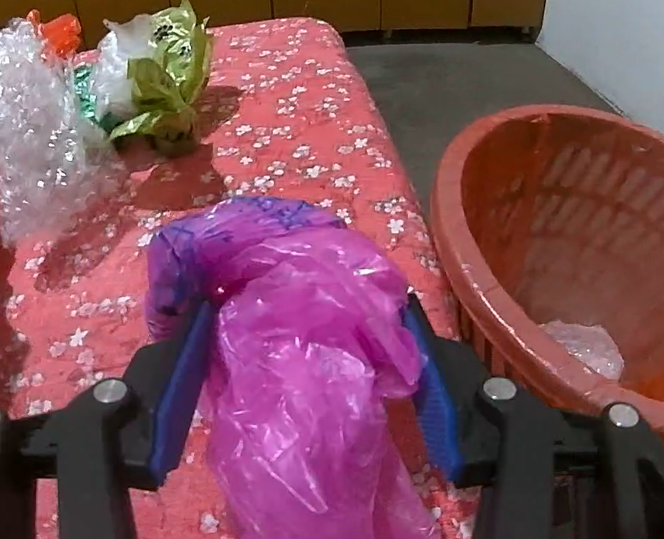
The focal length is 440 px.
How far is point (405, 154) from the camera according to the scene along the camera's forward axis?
1109 millimetres

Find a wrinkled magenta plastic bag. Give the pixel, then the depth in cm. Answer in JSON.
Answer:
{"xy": [309, 377], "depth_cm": 9.2}

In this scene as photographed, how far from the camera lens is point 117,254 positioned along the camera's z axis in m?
0.21

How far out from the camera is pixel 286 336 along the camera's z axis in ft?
0.33

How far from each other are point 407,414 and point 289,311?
84mm

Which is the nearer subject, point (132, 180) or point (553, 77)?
point (132, 180)

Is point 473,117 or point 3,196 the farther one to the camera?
point 473,117

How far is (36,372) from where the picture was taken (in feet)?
0.54

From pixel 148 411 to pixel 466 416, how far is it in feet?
0.19

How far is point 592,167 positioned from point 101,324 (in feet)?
1.25

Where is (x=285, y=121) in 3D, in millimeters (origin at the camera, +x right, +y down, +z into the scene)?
(-32, -103, 294)

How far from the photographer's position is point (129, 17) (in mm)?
1314

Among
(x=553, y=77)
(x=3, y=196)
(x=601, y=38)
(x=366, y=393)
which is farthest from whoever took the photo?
(x=553, y=77)

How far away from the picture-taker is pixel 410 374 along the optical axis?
0.314ft

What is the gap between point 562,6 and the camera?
4.468 ft

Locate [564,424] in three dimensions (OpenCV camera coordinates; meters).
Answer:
(0.044, 0.031, 0.072)

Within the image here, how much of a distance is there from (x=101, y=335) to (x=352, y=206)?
0.470 feet

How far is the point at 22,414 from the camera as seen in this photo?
15.0cm
